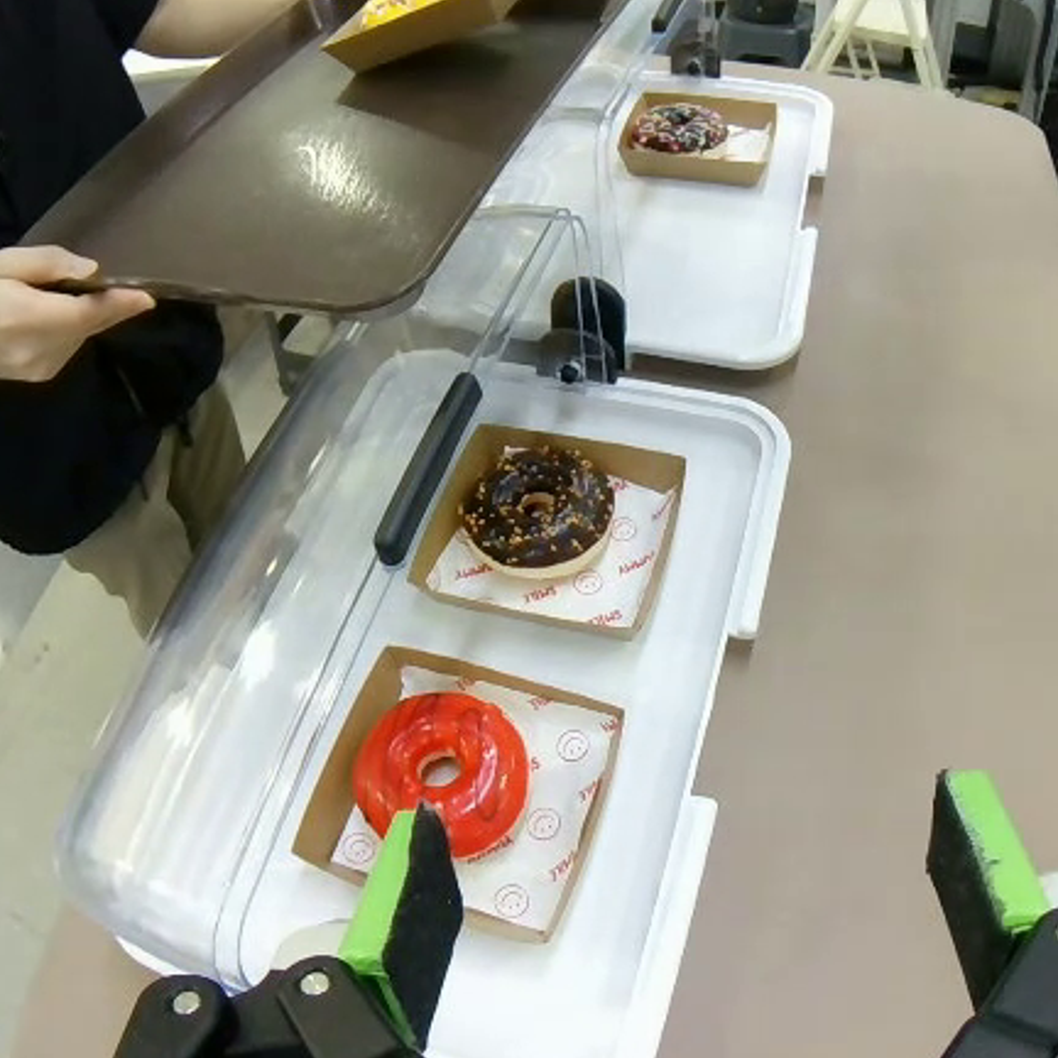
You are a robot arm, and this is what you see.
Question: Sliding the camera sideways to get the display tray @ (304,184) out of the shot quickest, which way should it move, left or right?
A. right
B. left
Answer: A.

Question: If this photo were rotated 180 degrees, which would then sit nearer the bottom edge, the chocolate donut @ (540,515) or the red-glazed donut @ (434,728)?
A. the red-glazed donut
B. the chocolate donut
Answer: B.

